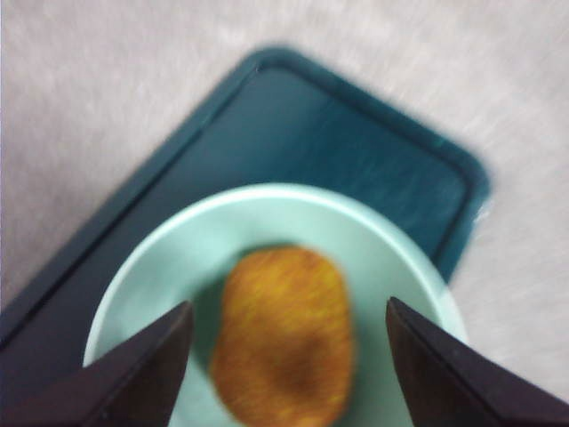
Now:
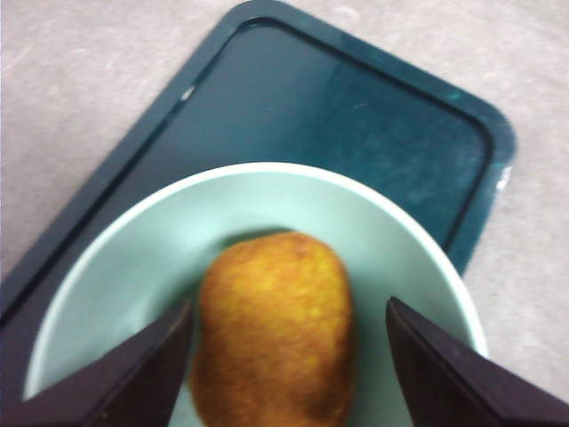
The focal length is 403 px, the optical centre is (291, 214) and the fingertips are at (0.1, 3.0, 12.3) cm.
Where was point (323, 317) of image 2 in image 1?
[327, 318]
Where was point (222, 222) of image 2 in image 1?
[240, 236]
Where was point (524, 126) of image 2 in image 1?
[497, 174]
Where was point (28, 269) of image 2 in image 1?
[61, 265]
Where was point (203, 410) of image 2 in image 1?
[224, 390]
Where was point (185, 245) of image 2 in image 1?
[209, 253]
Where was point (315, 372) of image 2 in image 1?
[319, 363]
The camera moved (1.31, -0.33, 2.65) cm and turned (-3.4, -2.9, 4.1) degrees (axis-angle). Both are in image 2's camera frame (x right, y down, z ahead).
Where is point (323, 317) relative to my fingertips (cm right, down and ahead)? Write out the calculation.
Match in image 1: (327, 318)
Lens distortion: small
Without the rotation = (327, 318) rotated by (3.4, 2.9, -4.1) degrees = (354, 290)
Shift in x = 354 - 323 = 31 px
Pixels from centre = 354 - 291 = 63 px
Depth = (focal length · move right - pixels from centre · move ahead) / shift = (403 · 1.31 - 63 · 2.65) / 31 = (527.93 - 166.95) / 31 = 360.98 / 31 = 11.6 cm
Right of the camera = (x - centre x) · depth / focal length = (323 - 291) · 11.6 / 403 = 0.9 cm
Down from the camera = (y - centre y) · depth / focal length = (317 - 214) · 11.6 / 403 = 3.0 cm
Offset = (right, down, depth) - fingertips = (0.9, 3.0, 11.6) - (0.1, 3.0, 12.3) = (0.8, 0.0, -0.7) cm
Between the fingers? yes
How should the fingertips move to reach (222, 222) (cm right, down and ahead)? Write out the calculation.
Match in image 1: (240, 236)
Lens distortion: small
Without the rotation = (240, 236) rotated by (3.4, 2.9, -4.1) degrees = (262, 215)
Shift in x = 262 - 222 = 40 px
Pixels from centre = 262 - 291 = -29 px
Depth = (focal length · move right - pixels from centre · move ahead) / shift = (403 · 1.31 - (-29) · 2.65) / 40 = (527.93 - (-76.85)) / 40 = 604.78 / 40 = 15.1 cm
Right of the camera = (x - centre x) · depth / focal length = (222 - 291) · 15.1 / 403 = -2.6 cm
Down from the camera = (y - centre y) · depth / focal length = (222 - 214) · 15.1 / 403 = 0.3 cm
Offset = (right, down, depth) - fingertips = (-2.6, 0.3, 15.1) - (0.1, 3.0, 12.3) = (-2.7, -2.7, 2.8) cm
Between the fingers? no
